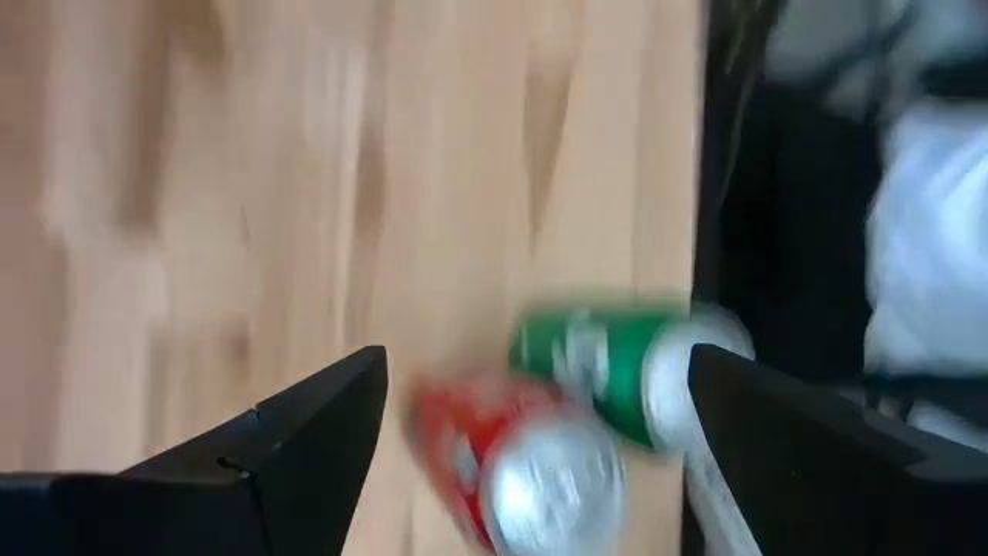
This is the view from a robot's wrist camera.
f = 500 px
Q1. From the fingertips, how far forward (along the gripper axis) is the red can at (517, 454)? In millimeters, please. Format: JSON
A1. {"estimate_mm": 41}

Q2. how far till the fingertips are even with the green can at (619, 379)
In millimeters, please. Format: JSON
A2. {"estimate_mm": 75}

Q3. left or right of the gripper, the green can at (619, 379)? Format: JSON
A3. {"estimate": "right"}

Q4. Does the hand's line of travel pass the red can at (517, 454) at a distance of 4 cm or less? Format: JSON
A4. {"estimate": false}

